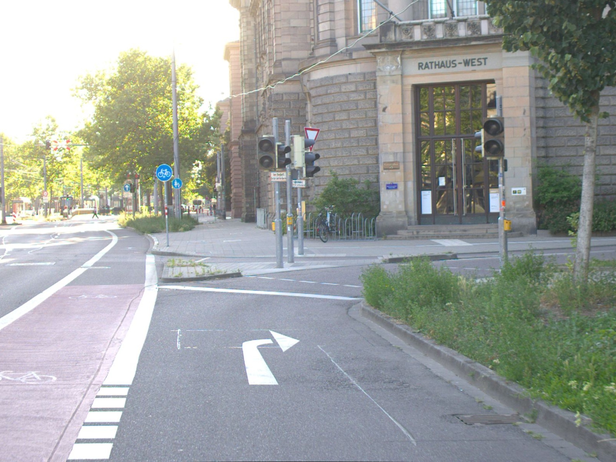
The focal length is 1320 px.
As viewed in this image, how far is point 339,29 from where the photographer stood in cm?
5082

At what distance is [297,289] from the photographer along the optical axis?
24615 millimetres

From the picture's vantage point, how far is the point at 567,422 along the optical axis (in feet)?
29.7

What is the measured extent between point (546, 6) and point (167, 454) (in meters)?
10.2

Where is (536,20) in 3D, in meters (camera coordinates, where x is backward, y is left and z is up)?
(-16.69, -2.89, 2.64)

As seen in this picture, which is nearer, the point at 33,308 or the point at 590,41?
the point at 590,41

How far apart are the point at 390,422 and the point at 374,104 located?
1580 inches

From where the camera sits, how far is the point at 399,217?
47.4 m

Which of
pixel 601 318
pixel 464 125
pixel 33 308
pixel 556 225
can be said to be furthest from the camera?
pixel 464 125

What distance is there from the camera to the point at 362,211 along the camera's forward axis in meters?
48.8

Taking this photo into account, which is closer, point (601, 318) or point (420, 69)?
point (601, 318)

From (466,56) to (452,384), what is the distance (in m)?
35.8

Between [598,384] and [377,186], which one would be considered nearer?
[598,384]

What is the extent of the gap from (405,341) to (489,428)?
583cm

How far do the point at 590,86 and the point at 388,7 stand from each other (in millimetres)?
34309

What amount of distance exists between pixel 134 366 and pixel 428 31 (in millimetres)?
35498

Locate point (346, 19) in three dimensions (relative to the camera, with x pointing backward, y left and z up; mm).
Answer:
(-50756, -1468, 8083)

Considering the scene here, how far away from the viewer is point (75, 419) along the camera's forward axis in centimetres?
965

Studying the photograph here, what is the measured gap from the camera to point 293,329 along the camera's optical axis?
17040 mm

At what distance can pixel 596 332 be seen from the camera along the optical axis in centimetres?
1371

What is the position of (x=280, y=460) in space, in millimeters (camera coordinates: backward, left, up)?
(-8144, 172, -1405)

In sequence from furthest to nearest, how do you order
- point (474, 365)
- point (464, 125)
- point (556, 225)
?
1. point (464, 125)
2. point (556, 225)
3. point (474, 365)

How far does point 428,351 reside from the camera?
46.3 feet
